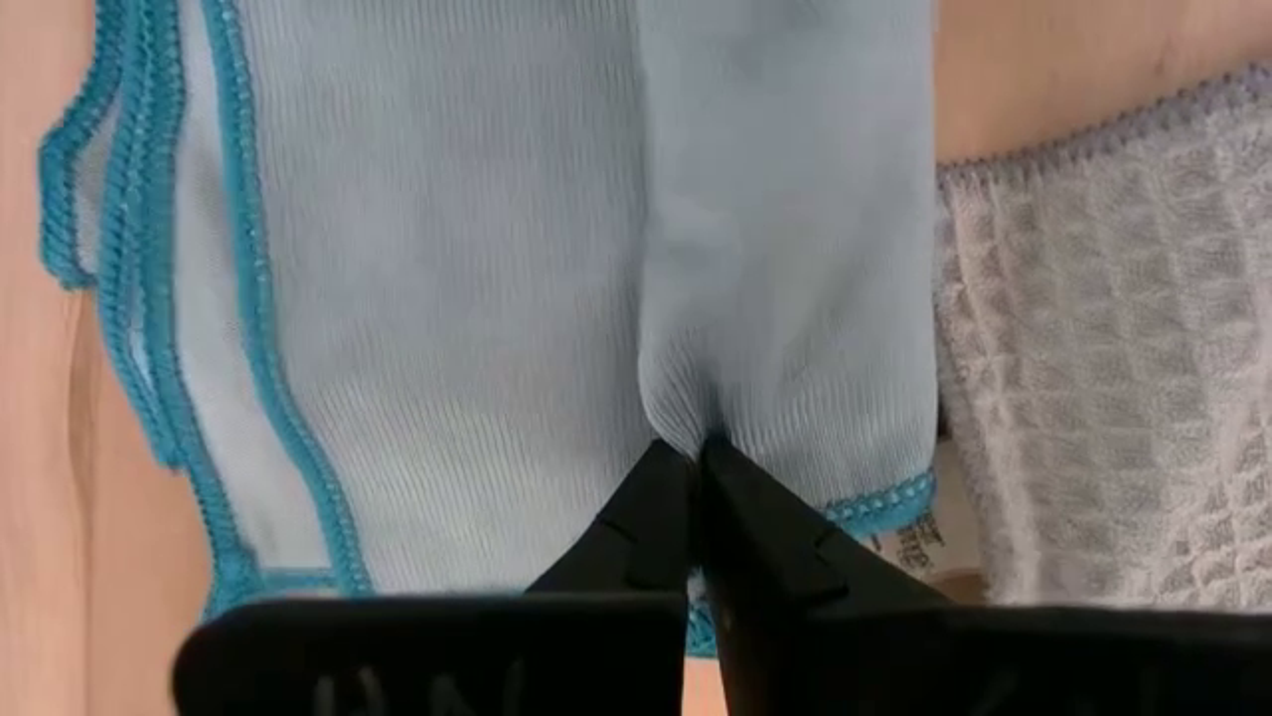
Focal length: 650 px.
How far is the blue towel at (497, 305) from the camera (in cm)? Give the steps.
Physical span ≈ 14.4 cm
Endpoints: (97, 309), (930, 301)
Apparent span = √((930 − 97)² + (309 − 301)²) = 833 px
Distance = focal length × physical span ÷ apparent span = 650 × 14.4 ÷ 833 = 11.2 cm
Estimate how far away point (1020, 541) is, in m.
0.112
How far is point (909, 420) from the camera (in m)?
0.108
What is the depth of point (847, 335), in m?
0.106
